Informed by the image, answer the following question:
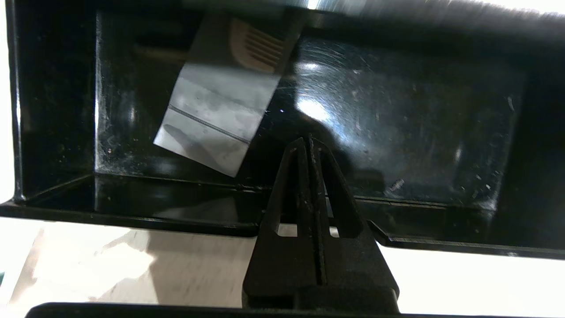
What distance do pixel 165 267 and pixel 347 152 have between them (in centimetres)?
11.5

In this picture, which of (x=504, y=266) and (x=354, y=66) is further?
(x=504, y=266)

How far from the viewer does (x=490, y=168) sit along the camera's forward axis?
149 mm

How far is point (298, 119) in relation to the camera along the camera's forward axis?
139mm

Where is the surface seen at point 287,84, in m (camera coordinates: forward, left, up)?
(0.135, -0.002, 0.036)

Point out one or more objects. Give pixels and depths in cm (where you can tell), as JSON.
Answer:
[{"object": "comb", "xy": [242, 44], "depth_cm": 13.0}, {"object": "black drawer box", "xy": [132, 216]}]

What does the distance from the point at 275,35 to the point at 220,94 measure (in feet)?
0.121

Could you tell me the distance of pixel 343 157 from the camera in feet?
0.473

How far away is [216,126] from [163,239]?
0.226 ft

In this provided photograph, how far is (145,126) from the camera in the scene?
0.442ft

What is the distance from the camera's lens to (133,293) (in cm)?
15.8

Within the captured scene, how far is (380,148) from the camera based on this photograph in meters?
0.143

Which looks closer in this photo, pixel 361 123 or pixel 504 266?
pixel 361 123

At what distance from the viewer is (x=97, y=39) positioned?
0.406 ft

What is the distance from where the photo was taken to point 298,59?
13.3 cm

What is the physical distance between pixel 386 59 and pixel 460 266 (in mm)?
127

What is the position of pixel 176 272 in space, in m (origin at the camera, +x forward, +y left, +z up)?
(0.157, 0.058, -0.062)
